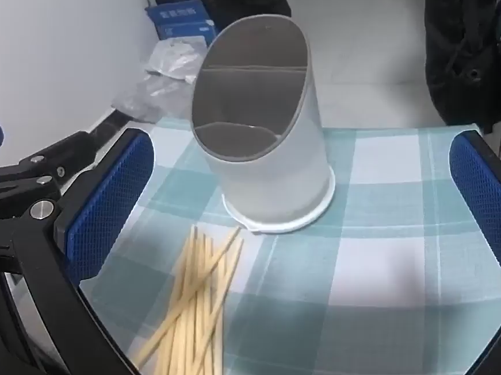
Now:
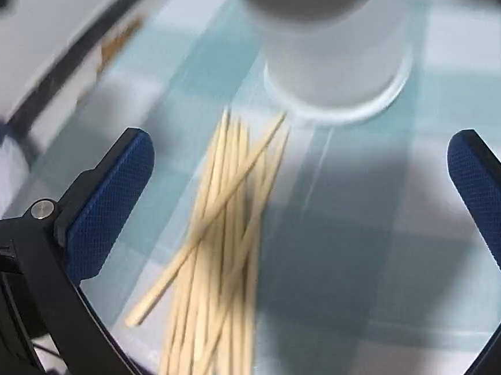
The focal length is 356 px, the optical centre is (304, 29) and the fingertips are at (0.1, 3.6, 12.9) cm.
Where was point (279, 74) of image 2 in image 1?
[234, 198]
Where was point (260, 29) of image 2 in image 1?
[216, 165]
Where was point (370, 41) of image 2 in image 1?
[292, 166]
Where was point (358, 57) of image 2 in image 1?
[291, 179]
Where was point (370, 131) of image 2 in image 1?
[307, 235]
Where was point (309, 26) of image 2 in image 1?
[246, 159]
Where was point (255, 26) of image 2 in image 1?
[212, 164]
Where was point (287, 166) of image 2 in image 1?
[242, 265]
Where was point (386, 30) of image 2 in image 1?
[309, 156]
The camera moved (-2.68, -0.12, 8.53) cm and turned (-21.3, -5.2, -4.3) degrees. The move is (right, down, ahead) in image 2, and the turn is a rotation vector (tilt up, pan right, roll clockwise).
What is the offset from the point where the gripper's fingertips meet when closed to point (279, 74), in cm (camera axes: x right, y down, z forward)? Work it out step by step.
Match in image 1: (234, 198)
Lens distortion: too large to triangulate
Depth ≈ 23.2 cm
Right of the camera = (x − centre x) × depth ÷ focal length = (279 − 304) × 23.2 ÷ 356 = -1.6 cm
Down from the camera = (y − centre y) × depth ÷ focal length = (74 − 29) × 23.2 ÷ 356 = 2.9 cm
From the fingertips = (right, down, depth) − fingertips = (-1.6, 2.9, 23.2) − (0.1, 3.6, 12.9) = (-1.7, -0.7, 10.3) cm
Between the fingers? no
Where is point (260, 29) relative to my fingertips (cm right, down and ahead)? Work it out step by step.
Match in image 1: (216, 165)
Lens distortion: too large to triangulate
Depth ≈ 20.2 cm
Right of the camera = (x − centre x) × depth ÷ focal length = (260 − 304) × 20.2 ÷ 356 = -2.5 cm
Down from the camera = (y − centre y) × depth ÷ focal length = (29 − 29) × 20.2 ÷ 356 = 0.0 cm
From the fingertips = (right, down, depth) − fingertips = (-2.5, 0.0, 20.2) − (0.1, 3.6, 12.9) = (-2.6, -3.6, 7.3) cm
Between the fingers? no
